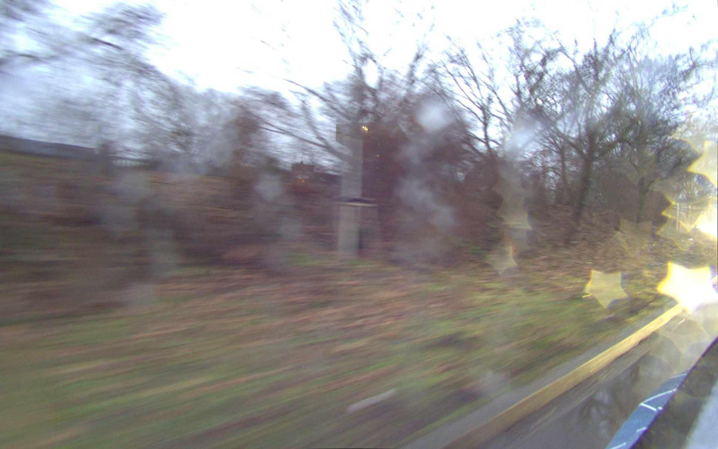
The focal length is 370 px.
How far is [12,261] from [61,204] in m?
1.38

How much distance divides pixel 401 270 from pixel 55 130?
711 cm

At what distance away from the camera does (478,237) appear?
32.8ft

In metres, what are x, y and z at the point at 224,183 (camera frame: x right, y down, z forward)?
(-2.68, -0.72, 7.65)

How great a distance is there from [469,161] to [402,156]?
205 cm

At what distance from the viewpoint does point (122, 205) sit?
552cm

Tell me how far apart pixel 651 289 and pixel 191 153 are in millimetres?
10706

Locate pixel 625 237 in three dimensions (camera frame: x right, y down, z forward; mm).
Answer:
(12237, 750, 16727)

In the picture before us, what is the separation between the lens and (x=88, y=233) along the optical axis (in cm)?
512

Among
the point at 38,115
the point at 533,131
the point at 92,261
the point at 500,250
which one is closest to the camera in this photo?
the point at 92,261

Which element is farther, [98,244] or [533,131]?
[533,131]

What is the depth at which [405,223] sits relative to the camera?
28.2ft

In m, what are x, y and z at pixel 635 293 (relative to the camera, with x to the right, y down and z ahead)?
(5.25, 1.31, 6.93)

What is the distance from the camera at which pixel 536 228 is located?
1354 cm

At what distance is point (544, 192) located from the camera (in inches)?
665

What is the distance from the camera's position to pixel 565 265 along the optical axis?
402 inches

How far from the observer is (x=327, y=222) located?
8.01 metres

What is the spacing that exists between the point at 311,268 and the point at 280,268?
0.68 m

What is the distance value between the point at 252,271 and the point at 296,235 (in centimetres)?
162

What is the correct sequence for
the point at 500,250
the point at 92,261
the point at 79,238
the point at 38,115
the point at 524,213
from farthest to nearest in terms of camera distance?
the point at 524,213 > the point at 500,250 > the point at 38,115 > the point at 79,238 > the point at 92,261

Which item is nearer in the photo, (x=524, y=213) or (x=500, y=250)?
(x=500, y=250)

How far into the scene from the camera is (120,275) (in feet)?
14.1

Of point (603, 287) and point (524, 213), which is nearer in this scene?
point (603, 287)
